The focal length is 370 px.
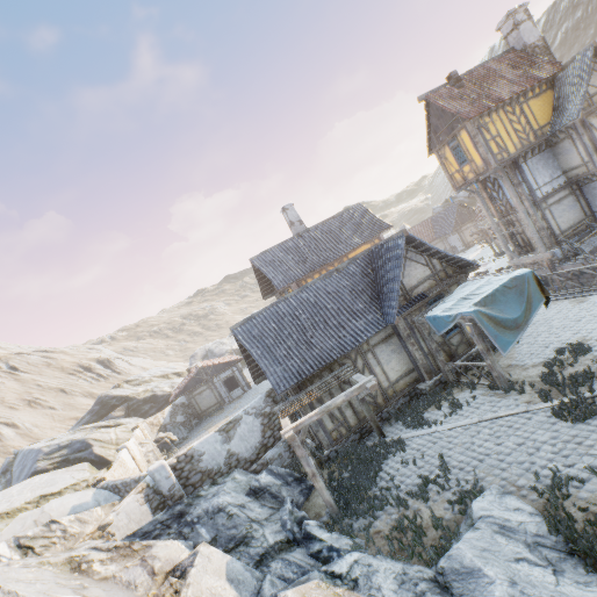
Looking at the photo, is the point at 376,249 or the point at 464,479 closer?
the point at 464,479

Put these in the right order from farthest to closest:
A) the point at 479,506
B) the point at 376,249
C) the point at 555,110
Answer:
the point at 555,110 > the point at 376,249 > the point at 479,506

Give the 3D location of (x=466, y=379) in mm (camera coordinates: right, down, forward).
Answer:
(6718, 3269, 14861)

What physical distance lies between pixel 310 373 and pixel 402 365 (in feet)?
14.1

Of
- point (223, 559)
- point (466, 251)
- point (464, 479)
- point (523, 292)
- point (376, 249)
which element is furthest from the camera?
point (466, 251)

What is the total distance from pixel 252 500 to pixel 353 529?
381cm

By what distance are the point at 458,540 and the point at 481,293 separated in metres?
8.78

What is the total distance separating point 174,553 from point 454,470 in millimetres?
7924

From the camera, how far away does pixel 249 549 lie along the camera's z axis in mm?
9830

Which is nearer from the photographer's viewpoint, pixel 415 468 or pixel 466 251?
pixel 415 468

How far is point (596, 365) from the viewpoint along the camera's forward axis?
11.3 meters

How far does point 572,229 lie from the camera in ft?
69.1

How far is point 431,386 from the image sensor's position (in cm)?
1516

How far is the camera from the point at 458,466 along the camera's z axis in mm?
10247

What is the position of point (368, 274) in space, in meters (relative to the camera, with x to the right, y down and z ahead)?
(3.26, -1.07, 17.33)

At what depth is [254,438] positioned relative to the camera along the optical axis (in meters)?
16.4

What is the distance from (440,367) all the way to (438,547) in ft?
27.3

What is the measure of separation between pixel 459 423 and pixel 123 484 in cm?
1394

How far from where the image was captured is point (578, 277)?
70.6ft

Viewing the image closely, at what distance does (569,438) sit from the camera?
29.8 feet

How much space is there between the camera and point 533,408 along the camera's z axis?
428 inches

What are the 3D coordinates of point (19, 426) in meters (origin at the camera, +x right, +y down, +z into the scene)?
(-39.41, 18.21, 51.72)

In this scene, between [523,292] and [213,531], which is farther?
[523,292]
